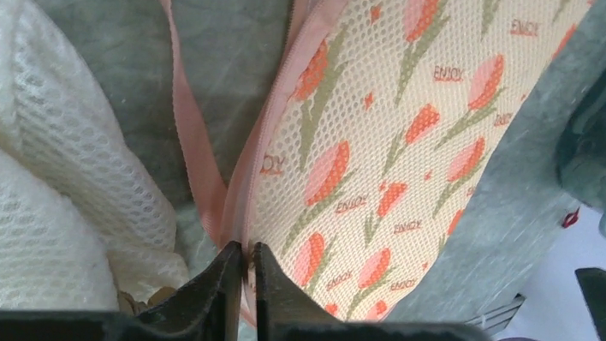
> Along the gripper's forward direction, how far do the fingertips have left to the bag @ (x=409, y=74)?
approx. 65 millimeters
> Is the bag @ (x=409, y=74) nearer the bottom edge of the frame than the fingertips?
no
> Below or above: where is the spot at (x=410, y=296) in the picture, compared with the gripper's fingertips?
below
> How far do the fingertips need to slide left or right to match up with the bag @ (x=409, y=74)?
69 millimeters right
